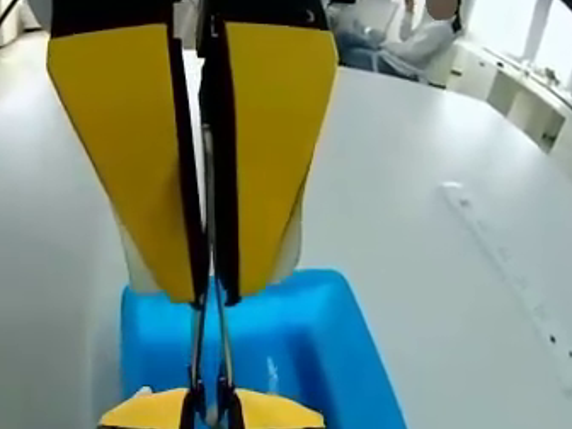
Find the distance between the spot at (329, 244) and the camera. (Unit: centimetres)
approximately 30 centimetres
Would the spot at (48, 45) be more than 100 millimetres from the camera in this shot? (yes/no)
no
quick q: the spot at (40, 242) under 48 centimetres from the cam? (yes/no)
yes
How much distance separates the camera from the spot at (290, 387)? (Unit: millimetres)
approximately 193 millimetres
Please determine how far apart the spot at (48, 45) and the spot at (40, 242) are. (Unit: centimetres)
approximately 24 centimetres
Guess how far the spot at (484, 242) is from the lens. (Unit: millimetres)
approximately 365 millimetres
